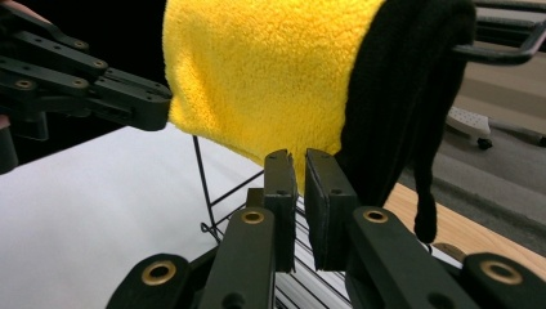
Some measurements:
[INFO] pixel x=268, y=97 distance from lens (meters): 0.138
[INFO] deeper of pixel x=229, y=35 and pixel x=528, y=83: pixel x=528, y=83
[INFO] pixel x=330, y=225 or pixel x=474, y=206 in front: pixel x=330, y=225
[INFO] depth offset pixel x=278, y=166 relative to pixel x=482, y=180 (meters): -1.200
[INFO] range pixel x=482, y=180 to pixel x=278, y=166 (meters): 1.551
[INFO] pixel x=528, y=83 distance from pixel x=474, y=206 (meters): 0.514
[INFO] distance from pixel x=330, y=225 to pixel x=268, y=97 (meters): 0.079
